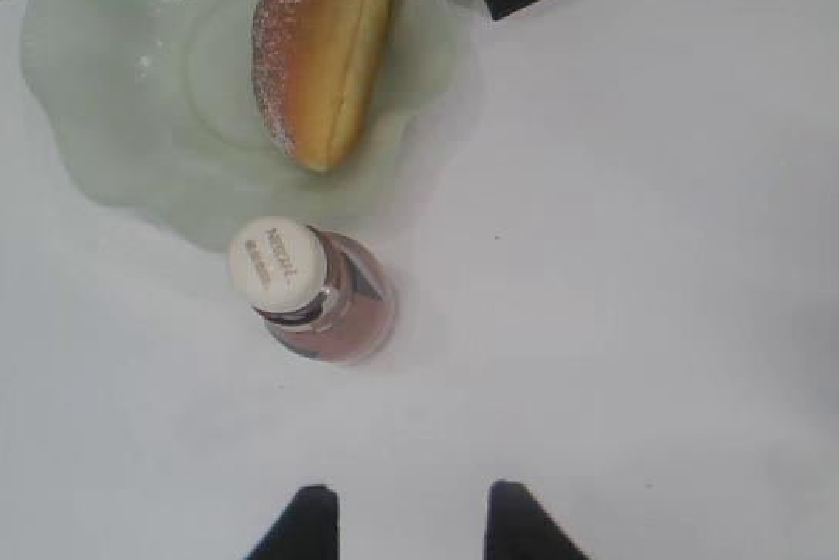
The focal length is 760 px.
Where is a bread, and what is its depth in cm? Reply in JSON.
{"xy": [320, 72], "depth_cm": 36.1}
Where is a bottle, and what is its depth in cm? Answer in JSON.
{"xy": [306, 289], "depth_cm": 25.2}
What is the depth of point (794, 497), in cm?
38.5
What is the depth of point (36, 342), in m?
0.431
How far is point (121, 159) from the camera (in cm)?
39.2
